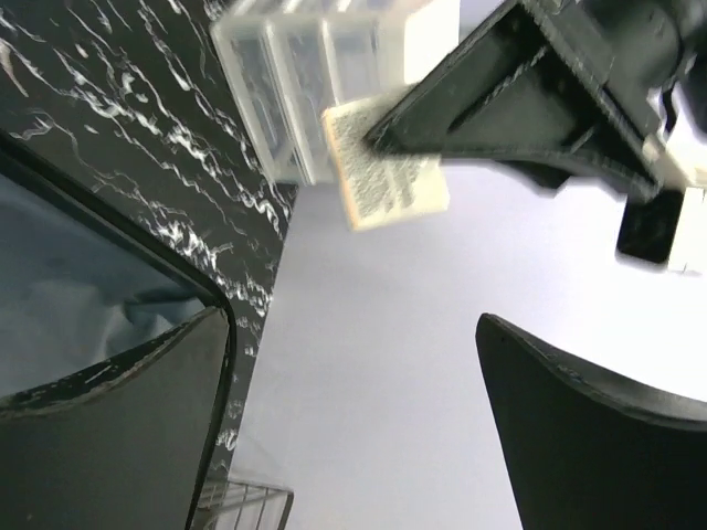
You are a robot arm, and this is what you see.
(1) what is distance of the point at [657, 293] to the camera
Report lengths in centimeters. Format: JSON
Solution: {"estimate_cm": 59.3}
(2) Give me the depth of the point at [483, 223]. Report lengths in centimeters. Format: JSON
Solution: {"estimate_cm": 68.4}
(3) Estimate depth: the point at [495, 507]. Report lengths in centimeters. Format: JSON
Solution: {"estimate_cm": 56.0}
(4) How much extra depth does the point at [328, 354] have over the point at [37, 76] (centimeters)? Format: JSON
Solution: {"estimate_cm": 36.6}
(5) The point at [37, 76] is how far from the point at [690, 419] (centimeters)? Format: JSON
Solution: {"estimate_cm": 40.8}
